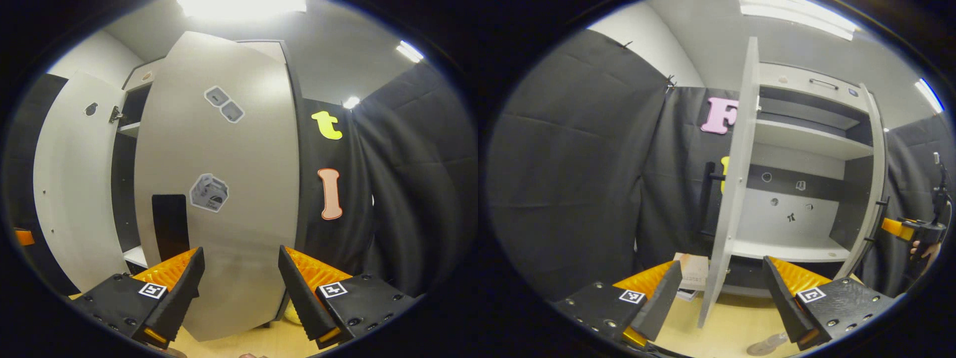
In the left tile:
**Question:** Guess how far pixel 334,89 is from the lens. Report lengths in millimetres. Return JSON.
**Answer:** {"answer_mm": 1061}

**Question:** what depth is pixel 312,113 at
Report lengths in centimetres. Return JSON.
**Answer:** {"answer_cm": 93.4}

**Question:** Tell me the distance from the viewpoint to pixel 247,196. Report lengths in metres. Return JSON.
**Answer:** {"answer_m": 0.255}

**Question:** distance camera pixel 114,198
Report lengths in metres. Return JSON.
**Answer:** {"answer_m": 0.377}

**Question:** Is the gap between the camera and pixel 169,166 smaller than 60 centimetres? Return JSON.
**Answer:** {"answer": true}

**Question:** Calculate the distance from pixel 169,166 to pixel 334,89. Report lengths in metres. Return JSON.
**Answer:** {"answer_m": 1.604}

